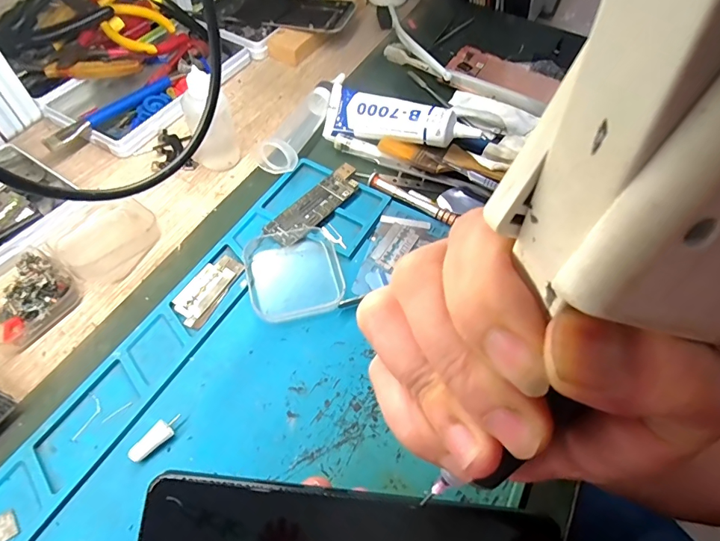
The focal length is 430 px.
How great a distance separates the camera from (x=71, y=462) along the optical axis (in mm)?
233

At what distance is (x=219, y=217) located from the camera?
13.04 inches

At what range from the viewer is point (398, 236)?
0.328 m

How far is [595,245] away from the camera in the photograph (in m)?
0.073

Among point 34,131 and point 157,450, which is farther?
point 34,131

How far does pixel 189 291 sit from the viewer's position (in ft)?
0.954

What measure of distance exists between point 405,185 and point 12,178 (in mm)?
269

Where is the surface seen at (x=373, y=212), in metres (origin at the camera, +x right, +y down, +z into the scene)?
(0.010, -0.046, 0.337)

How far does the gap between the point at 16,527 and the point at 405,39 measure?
1.651 feet

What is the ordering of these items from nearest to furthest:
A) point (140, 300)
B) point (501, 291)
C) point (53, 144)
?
point (501, 291) < point (140, 300) < point (53, 144)

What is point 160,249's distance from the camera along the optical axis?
318 mm

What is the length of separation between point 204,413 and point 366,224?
17.2 cm

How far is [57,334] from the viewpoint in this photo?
0.277 meters

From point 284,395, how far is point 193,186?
0.195 metres

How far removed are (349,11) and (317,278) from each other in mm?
329

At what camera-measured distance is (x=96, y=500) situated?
0.735 ft

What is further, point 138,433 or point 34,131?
point 34,131

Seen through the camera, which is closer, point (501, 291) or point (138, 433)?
point (501, 291)

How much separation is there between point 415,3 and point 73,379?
21.30 inches

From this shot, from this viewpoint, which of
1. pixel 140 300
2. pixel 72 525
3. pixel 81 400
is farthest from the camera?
pixel 140 300

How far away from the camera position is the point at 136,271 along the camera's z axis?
0.305 meters

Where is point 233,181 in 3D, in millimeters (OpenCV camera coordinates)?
(-105, -74, 357)

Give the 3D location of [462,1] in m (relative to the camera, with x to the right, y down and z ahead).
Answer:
(0.128, -0.336, 0.535)
